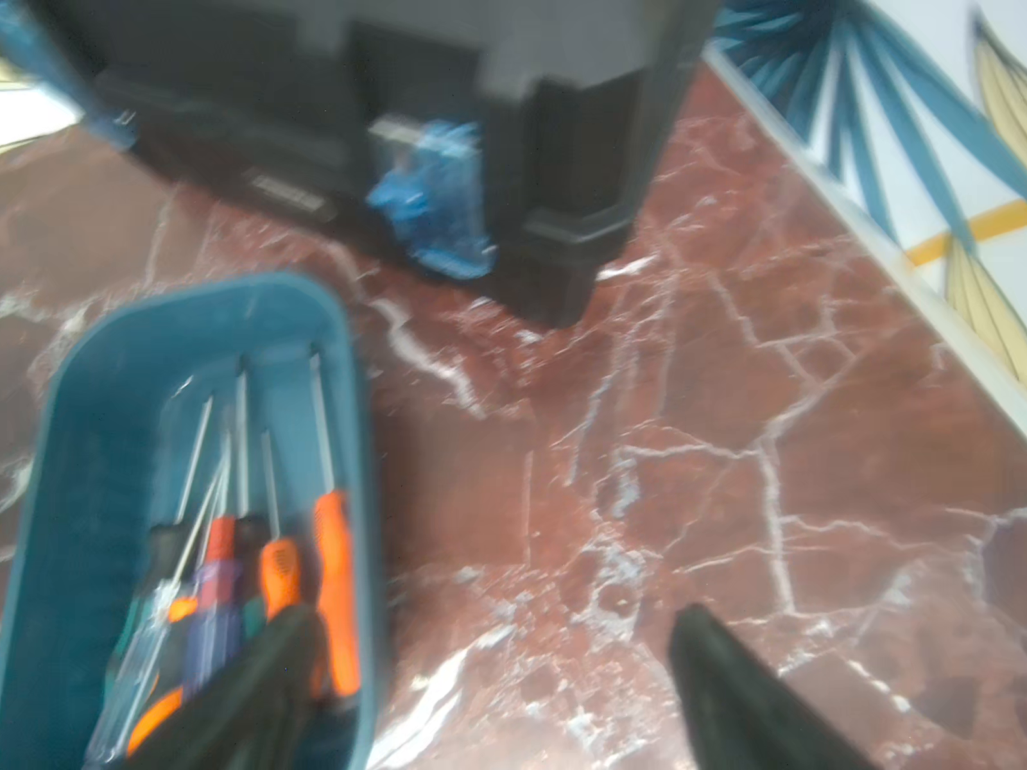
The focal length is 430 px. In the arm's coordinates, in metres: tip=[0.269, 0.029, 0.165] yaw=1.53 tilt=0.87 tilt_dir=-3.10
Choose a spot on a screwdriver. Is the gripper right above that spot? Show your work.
Screwdriver: at (335, 602)
Spot straight below the gripper: (521, 598)
Offset right in the picture ≈ -0.093 m
Offset up in the picture ≈ -0.002 m
Picture right, in the arm's axes = (cos(yaw), sin(yaw)) = (cos(1.53), sin(1.53)) = (0.041, 0.999)
Picture up, in the arm's axes = (-sin(yaw), cos(yaw)) = (-0.999, 0.041)
Move = offset right · picture right + offset up · picture up = -0.093 · (0.041, 0.999) + (-0.002) · (-0.999, 0.041) = (-0.002, -0.093) m
Target = tip + move = (0.269, 0.029) + (-0.002, -0.093) = (0.267, -0.064) m
Length of the move = √((-0.002)² + (-0.093)²) = 0.093 m
Lined up (within 0.02 m)? 0.093 ≥ 0.02, so no
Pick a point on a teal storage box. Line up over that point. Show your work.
Teal storage box: at (134, 383)
Spot straight below the gripper: (521, 598)
Offset right in the picture ≈ -0.233 m
Offset up in the picture ≈ 0.111 m
Picture right, in the arm's axes = (cos(yaw), sin(yaw)) = (cos(1.53), sin(1.53)) = (0.041, 0.999)
Picture up, in the arm's axes = (-sin(yaw), cos(yaw)) = (-0.999, 0.041)
Move = offset right · picture right + offset up · picture up = -0.233 · (0.041, 0.999) + 0.111 · (-0.999, 0.041) = (-0.120, -0.228) m
Target = tip + move = (0.269, 0.029) + (-0.120, -0.228) = (0.149, -0.199) m
Length of the move = √((-0.120)² + (-0.228)²) = 0.258 m
Lined up already (within 0.02 m)? 0.258 ≥ 0.02, so no
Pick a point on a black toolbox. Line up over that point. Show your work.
Black toolbox: at (253, 92)
Spot straight below the gripper: (521, 598)
Offset right in the picture ≈ -0.111 m
Offset up in the picture ≈ 0.200 m
Picture right, in the arm's axes = (cos(yaw), sin(yaw)) = (cos(1.53), sin(1.53)) = (0.041, 0.999)
Picture up, in the arm's axes = (-sin(yaw), cos(yaw)) = (-0.999, 0.041)
Move = offset right · picture right + offset up · picture up = -0.111 · (0.041, 0.999) + 0.200 · (-0.999, 0.041) = (-0.204, -0.103) m
Target = tip + move = (0.269, 0.029) + (-0.204, -0.103) = (0.065, -0.074) m
Length of the move = √((-0.204)² + (-0.103)²) = 0.229 m
Lined up already (within 0.02 m)? 0.229 ≥ 0.02, so no
